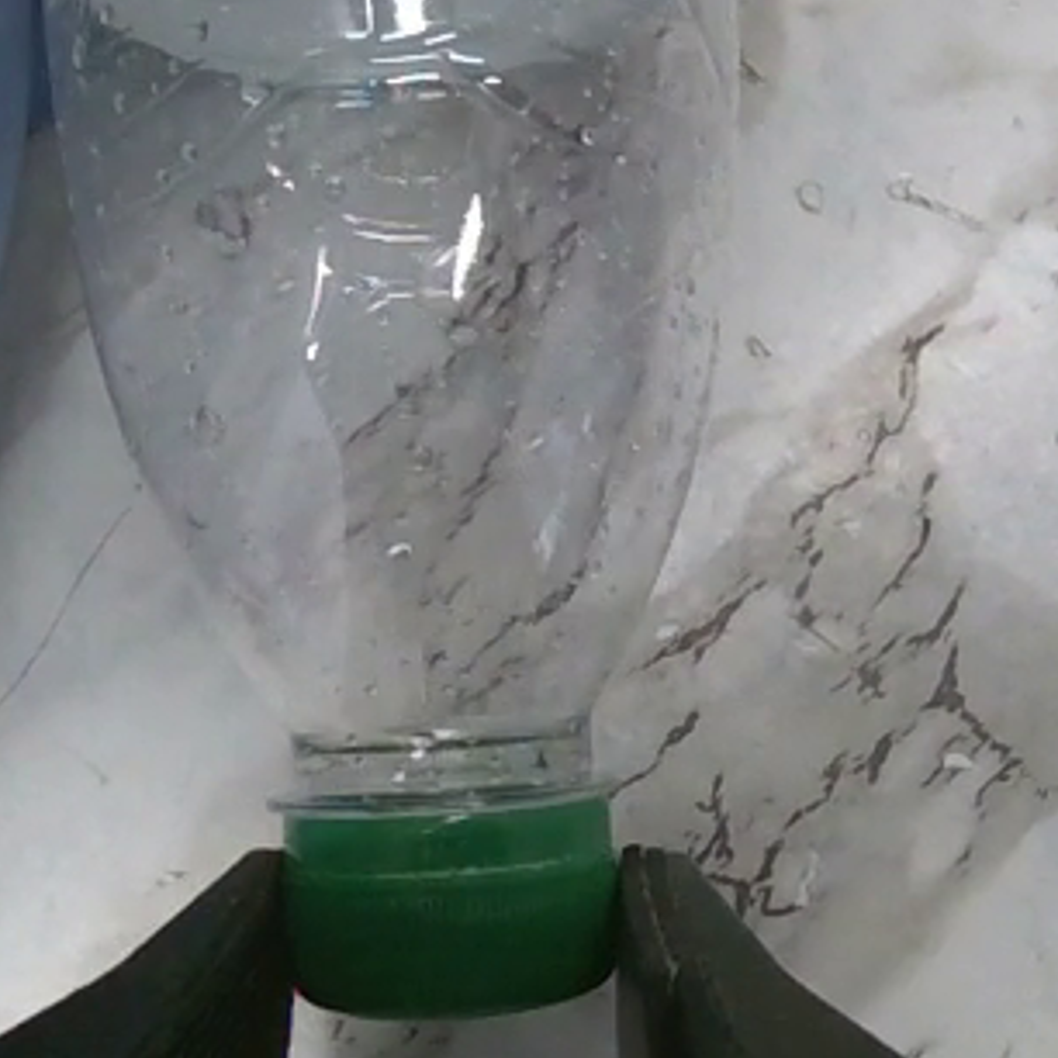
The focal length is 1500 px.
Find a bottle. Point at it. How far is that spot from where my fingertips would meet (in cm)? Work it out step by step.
Where the fingertips would meet: at (455, 883), depth ≈ 14.9 cm
Bottle: at (388, 39), depth ≈ 12.4 cm
Ahead = object depth - fingertip depth = 12.4 - 14.9 = -2.5 cm
Right of the fingertips ≈ -0.4 cm
Down from the fingertips ≈ -7.3 cm
Distance = sqrt(ahead^2 + right^2 + down^2) = sqrt((-2.5)^2 + (-0.4)^2 + (-7.3)^2) = 7.7 cm
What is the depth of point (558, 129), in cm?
12.9
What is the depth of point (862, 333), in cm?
17.1
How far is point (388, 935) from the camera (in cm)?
12.9
